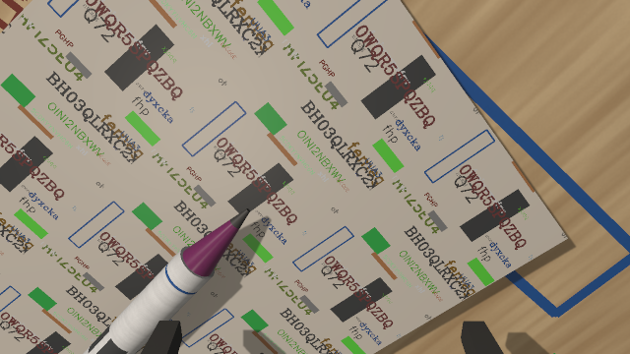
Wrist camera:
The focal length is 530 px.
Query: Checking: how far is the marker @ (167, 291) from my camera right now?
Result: 161 millimetres
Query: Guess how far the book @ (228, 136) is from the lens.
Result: 154 millimetres
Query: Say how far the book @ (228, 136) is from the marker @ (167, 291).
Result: 51 millimetres
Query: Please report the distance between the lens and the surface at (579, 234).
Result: 174 millimetres
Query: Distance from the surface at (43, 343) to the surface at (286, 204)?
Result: 104 millimetres
